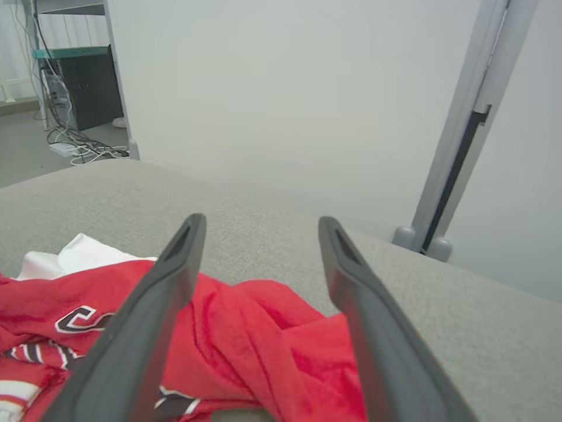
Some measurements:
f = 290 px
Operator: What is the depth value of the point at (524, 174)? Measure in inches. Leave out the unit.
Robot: 18.5
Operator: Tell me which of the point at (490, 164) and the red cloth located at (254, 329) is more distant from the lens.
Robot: point at (490, 164)
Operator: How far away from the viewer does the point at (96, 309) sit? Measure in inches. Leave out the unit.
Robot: 7.0
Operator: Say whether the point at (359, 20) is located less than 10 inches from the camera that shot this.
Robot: no
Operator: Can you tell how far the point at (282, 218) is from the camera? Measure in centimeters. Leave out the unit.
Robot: 39.2
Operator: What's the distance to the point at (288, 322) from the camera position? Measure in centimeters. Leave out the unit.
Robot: 20.2
